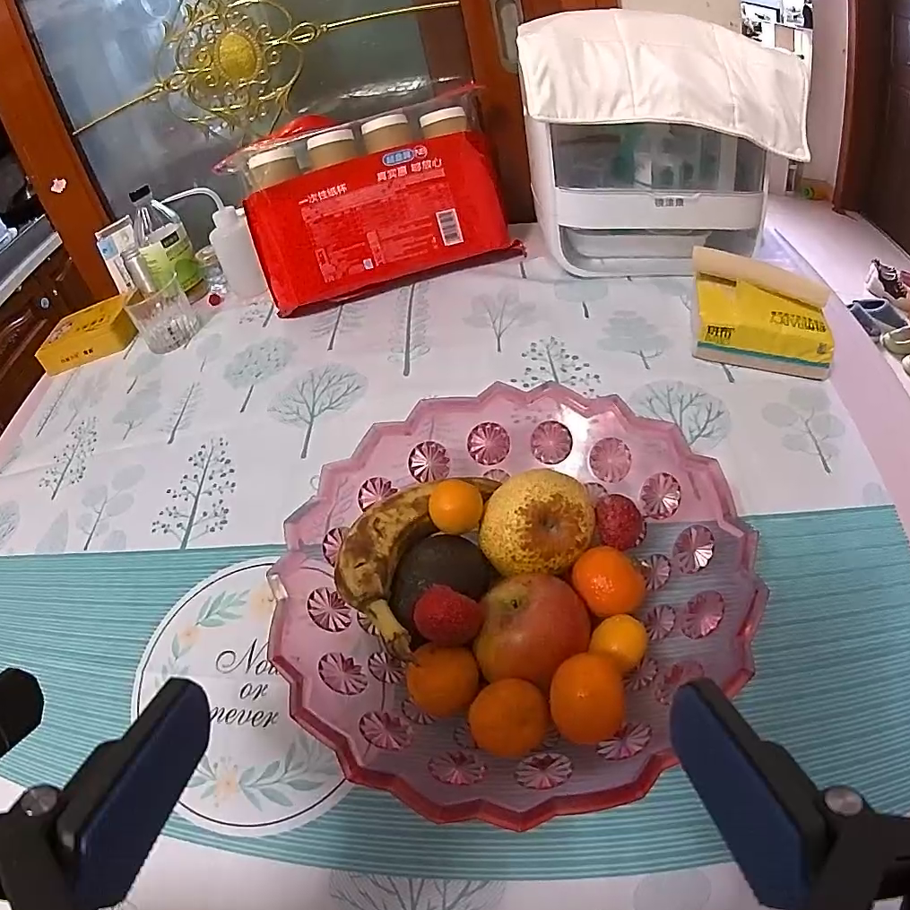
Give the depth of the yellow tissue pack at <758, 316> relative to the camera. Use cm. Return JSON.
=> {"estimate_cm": 40.5}
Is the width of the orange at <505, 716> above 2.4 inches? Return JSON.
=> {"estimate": false}
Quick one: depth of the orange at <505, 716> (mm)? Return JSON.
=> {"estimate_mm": 254}
